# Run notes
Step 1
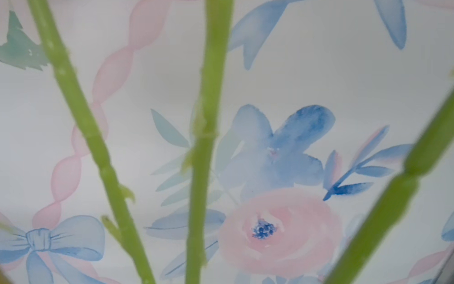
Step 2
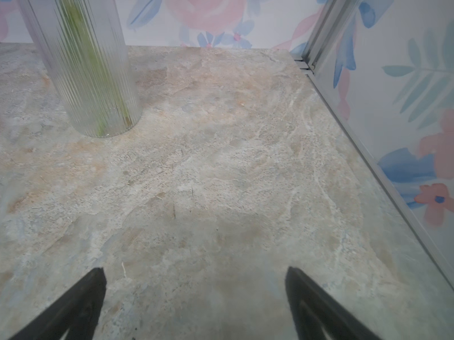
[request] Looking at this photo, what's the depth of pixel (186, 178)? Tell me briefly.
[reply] Somewhere near 20.1 cm.
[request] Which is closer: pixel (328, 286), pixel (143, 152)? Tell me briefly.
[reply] pixel (328, 286)
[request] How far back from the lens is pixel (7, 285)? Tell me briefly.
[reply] Around 11.9 cm.
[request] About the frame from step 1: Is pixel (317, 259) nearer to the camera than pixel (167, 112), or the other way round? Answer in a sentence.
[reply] That's pixel (167, 112).
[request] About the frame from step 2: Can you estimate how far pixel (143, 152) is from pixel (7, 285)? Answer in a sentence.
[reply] It comes to 15.2 cm.
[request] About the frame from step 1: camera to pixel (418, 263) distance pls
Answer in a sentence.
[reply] I'd say 41.9 cm.
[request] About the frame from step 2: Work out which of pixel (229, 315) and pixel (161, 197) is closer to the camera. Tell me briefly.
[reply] Looks like pixel (229, 315).
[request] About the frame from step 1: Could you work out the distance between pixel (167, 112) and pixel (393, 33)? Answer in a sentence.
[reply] It's about 19.8 cm.
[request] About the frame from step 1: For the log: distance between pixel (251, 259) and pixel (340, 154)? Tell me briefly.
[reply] Just about 15.0 cm.
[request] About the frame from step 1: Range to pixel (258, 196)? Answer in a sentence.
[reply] It's 33.3 cm away.
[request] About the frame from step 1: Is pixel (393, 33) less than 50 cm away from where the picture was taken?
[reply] Yes.
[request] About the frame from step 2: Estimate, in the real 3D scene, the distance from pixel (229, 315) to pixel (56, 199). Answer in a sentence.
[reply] It's about 18.1 cm.
